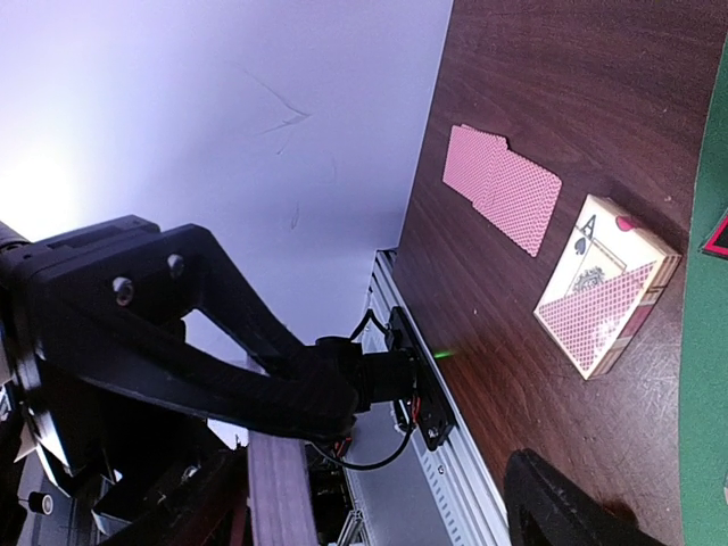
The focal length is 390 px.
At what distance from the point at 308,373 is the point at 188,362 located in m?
0.03

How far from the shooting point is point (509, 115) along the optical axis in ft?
0.97

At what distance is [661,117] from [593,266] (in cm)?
9.7

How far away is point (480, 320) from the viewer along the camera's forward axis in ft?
1.15

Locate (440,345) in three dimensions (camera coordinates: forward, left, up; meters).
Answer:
(0.423, -0.080, -0.084)

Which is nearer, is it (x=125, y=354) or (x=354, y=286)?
(x=125, y=354)

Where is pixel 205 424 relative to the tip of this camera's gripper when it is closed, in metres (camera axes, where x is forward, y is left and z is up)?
(0.054, 0.072, -0.011)

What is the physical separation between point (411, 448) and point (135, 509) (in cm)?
43.9

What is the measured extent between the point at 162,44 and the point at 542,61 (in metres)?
0.41

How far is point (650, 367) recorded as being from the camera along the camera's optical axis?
0.17 metres

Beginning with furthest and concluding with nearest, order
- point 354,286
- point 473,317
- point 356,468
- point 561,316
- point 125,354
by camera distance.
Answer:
1. point 354,286
2. point 356,468
3. point 473,317
4. point 561,316
5. point 125,354

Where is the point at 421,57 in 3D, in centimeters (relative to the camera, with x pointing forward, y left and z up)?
(44.0, -6.6, 27.2)

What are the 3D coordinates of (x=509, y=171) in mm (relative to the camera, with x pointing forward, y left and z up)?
(301, -116, 83)

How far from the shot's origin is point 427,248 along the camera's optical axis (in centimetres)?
45.6

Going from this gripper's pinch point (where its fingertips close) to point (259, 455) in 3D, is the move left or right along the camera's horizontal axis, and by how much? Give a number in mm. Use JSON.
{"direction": "left", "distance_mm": 25}

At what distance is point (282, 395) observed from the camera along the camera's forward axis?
0.08 meters

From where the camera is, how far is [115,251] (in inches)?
3.33

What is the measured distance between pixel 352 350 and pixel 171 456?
30.9cm

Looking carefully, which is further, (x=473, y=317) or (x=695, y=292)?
(x=473, y=317)

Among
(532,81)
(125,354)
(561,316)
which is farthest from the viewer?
(532,81)

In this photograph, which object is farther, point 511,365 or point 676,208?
point 511,365

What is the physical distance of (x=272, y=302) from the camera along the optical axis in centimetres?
64.2

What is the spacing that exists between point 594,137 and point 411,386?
1.133 feet

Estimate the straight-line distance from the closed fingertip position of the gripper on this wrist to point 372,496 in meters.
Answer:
0.67

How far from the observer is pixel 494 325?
0.33 metres

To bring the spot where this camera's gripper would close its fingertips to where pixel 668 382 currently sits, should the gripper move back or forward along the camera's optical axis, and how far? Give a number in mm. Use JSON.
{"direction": "forward", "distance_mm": 68}

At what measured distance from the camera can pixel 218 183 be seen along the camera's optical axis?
19.47 inches
